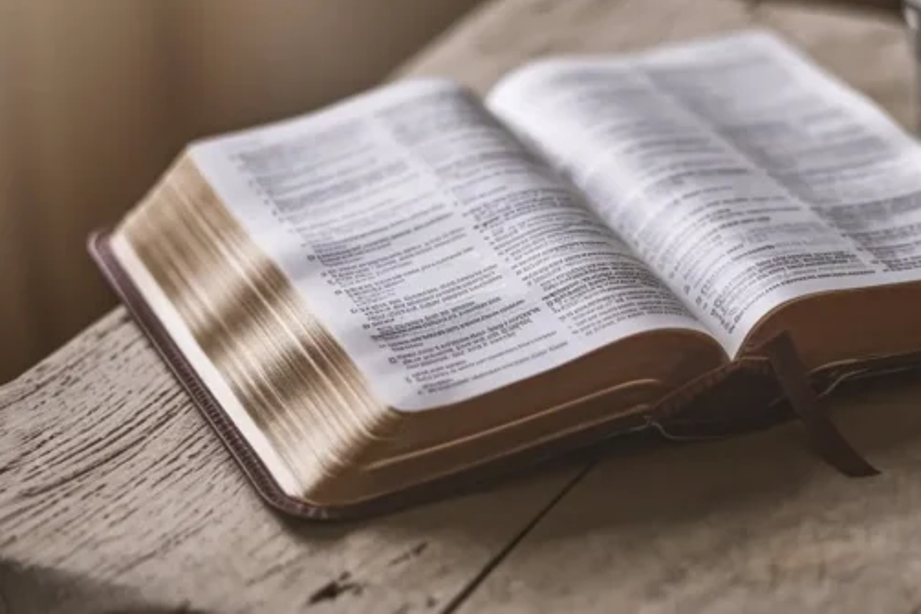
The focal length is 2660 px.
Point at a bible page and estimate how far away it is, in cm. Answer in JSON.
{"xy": [757, 175], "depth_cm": 88.5}
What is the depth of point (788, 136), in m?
0.94
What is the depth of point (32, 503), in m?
0.79
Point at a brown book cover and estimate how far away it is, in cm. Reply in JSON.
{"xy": [588, 239], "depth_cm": 83.5}
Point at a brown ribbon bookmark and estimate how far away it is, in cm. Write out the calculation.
Position in the image: (813, 409)
Edge pixels: (769, 341), (855, 477)
Apparent span = sqrt((855 - 769)^2 + (477 - 341)^2) = 161 px
Real span ≈ 4.8 cm
Depth = focal length * real span / apparent span = 2660 * 4.8 / 161 = 79.3 cm
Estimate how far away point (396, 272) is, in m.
0.83
